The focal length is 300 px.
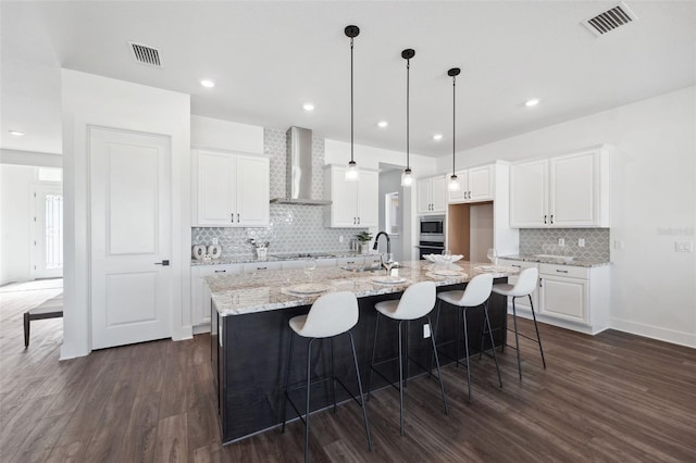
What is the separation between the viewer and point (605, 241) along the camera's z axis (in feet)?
13.1

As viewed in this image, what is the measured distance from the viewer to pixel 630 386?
2.49m

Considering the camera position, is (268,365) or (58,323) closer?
(268,365)

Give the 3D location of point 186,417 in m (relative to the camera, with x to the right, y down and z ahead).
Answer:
(-1.11, 1.28, 2.06)

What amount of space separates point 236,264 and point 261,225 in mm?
759

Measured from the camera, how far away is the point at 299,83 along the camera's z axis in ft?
10.6

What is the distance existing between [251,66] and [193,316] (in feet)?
9.40

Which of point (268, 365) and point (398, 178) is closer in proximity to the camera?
point (268, 365)

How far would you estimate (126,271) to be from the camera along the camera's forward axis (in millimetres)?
3275

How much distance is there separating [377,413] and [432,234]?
13.6 ft

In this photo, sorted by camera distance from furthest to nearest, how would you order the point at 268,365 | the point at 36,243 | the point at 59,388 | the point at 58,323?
the point at 36,243, the point at 58,323, the point at 59,388, the point at 268,365

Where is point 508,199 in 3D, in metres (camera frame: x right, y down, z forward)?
(2.60, -0.52, 4.86)

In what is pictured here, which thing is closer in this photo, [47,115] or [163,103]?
[163,103]

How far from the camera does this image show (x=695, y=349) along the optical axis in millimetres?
3252

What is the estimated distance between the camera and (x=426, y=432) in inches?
75.7

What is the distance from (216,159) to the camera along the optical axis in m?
3.97

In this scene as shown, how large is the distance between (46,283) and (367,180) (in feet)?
24.7

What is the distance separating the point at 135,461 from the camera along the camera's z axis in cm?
167

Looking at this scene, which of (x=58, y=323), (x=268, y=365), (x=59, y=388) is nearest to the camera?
(x=268, y=365)

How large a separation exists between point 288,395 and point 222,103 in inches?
135

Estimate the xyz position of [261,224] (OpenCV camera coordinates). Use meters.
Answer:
(-1.25, -0.10, 4.32)

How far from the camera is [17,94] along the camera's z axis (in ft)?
11.8

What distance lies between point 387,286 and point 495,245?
322 cm
